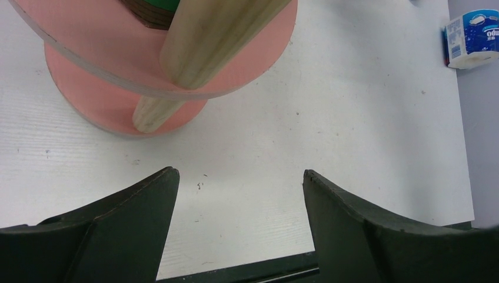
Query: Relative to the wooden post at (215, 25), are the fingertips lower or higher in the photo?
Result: lower
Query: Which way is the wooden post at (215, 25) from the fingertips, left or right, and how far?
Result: 0.006 meters left
